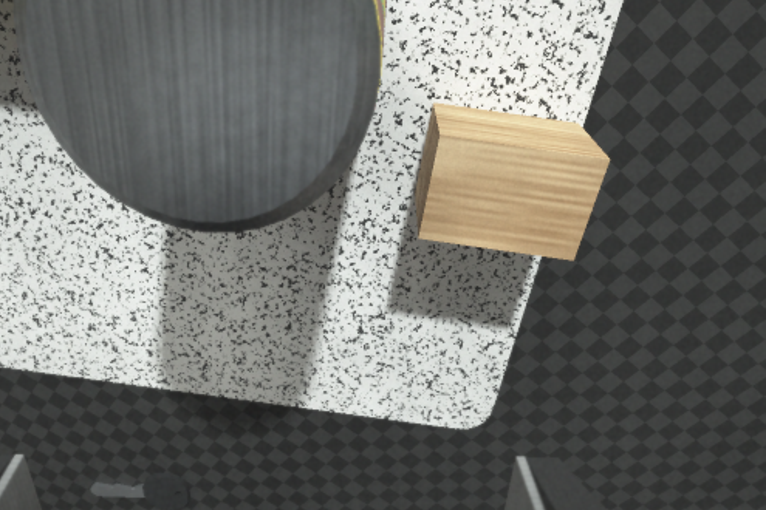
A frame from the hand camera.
1. The can - right of the hand or not? Answer yes or no.
no
2. How far ahead along the tool axis is the key from the TCP? Report lengths in inches. Roughly is fine. Digits only.
6
3. My fingers vs the key: how far apart, left to right? Report lengths in inches. Roughly is fine. Digits only. Count right as positive.
-3
4. In the left-right direction, how far is point (x=738, y=470) from the fingers? Report lengths in inches. Roughly is fine. Digits only. Positive means right.
8
5. How far apart sideways are the gripper tips and point (x=735, y=291), and in what direction? Report lengths in inches. Roughly is fine. Digits only. Count right as positive.
7
6. The block @ (x=506, y=181): nearer than 10 in to the end effector's fingertips? Answer yes or no.
yes
